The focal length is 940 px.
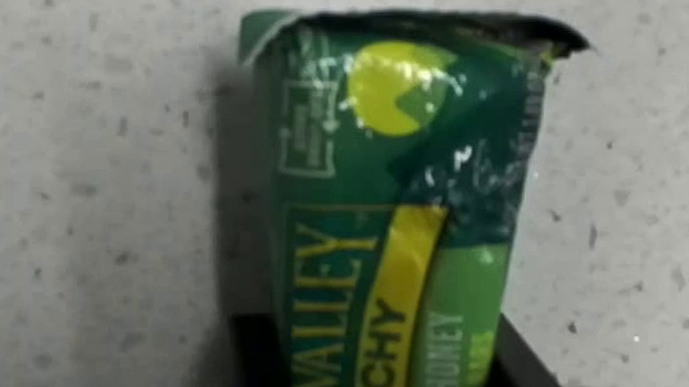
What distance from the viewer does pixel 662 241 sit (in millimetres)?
189

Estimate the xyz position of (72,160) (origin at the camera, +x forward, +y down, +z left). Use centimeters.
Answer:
(15.9, -0.6, 4.7)

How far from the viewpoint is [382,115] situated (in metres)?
0.132

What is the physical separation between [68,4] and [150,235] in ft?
0.138

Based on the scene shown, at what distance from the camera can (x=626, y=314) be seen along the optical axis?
7.53 inches

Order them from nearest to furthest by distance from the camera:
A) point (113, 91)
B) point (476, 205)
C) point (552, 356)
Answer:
point (476, 205) < point (113, 91) < point (552, 356)

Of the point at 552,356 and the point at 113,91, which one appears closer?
the point at 113,91

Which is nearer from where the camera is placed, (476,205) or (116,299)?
(476,205)

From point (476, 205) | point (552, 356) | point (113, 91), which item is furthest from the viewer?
point (552, 356)

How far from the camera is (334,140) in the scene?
0.133 metres

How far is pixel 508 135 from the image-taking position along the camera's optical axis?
13.6 cm

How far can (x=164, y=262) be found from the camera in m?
0.167

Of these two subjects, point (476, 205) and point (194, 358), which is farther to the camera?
point (194, 358)

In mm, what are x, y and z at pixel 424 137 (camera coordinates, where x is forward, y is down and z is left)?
(134, -8, -11)

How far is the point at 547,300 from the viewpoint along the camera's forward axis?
0.187 meters

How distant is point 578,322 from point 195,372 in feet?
0.245

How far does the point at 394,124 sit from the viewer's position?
13.3 centimetres

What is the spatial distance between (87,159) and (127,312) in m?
0.029

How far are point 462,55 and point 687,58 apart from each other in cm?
6.7

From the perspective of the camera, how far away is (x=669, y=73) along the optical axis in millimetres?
182

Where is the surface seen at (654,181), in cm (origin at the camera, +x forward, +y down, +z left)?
(18.6, -0.2, -5.7)

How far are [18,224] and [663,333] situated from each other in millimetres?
126

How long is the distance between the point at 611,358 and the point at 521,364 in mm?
50
